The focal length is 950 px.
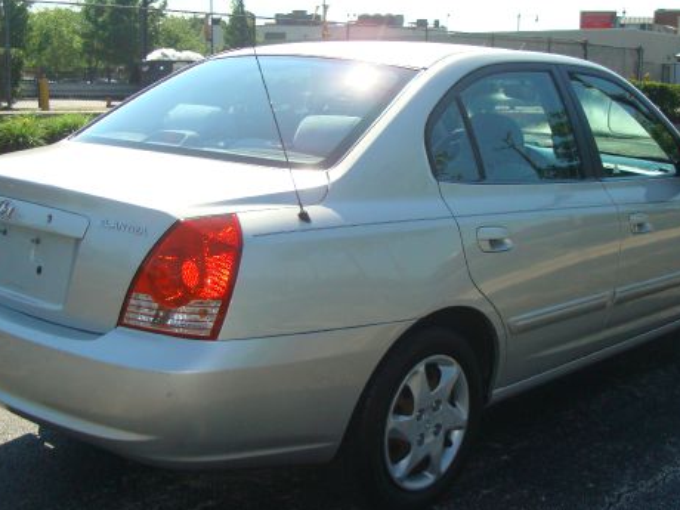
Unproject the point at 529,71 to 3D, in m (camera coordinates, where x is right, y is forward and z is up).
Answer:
(0.82, 4.13, 0.79)

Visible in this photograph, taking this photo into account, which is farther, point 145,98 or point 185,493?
point 145,98

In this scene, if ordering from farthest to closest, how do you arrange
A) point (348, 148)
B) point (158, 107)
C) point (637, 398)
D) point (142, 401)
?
1. point (637, 398)
2. point (158, 107)
3. point (348, 148)
4. point (142, 401)

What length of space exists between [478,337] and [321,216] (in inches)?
38.1

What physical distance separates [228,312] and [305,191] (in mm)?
513

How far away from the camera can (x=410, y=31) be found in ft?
104

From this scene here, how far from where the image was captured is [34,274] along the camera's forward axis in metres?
3.09

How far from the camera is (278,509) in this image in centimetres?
347

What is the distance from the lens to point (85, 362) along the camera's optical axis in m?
2.84

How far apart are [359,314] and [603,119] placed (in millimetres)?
2088

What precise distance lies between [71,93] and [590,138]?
146ft

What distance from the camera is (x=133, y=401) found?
2768 millimetres

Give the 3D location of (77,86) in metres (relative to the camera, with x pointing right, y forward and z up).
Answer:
(-14.17, 52.24, 9.10)

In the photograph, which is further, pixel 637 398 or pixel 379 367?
pixel 637 398

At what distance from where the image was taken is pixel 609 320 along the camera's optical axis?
14.1ft

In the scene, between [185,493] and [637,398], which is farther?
[637,398]

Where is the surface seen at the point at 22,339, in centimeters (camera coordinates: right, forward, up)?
(-99, 300, -26)

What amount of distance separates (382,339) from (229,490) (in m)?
0.97

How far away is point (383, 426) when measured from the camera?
3218 millimetres

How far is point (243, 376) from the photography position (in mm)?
2795

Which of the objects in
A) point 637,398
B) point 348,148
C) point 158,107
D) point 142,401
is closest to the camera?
point 142,401

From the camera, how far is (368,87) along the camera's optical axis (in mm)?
3592

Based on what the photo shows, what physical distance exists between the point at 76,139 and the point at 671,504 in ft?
9.03
